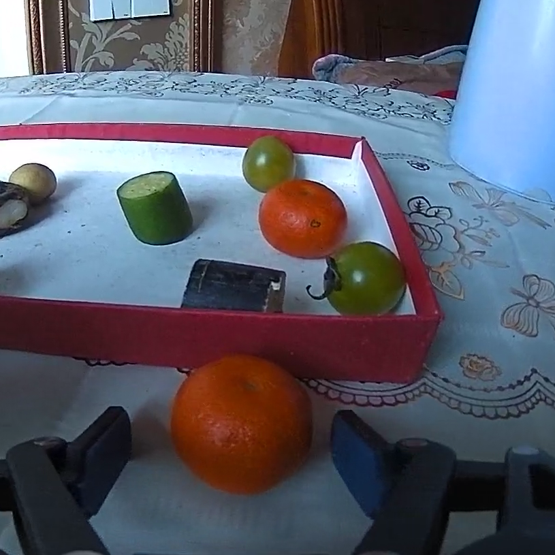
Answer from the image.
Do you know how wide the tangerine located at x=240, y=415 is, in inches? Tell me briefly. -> The span of the tangerine located at x=240, y=415 from edge to edge is 1.5 inches.
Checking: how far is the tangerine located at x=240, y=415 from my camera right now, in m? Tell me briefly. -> In this image, the depth of the tangerine located at x=240, y=415 is roughly 0.123 meters.
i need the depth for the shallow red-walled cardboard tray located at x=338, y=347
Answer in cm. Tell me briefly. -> Measured from the camera, the shallow red-walled cardboard tray located at x=338, y=347 is 17.7 centimeters away.
